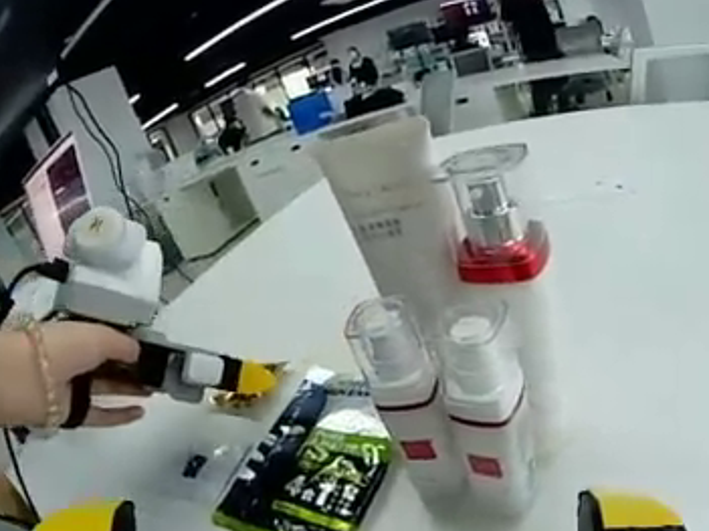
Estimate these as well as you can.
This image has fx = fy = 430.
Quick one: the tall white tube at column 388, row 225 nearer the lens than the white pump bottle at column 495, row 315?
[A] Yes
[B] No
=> [B]
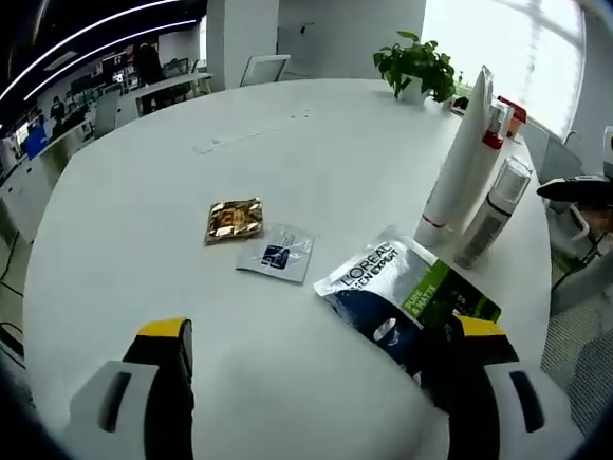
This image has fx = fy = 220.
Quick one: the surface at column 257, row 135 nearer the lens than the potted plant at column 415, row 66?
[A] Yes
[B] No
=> [A]
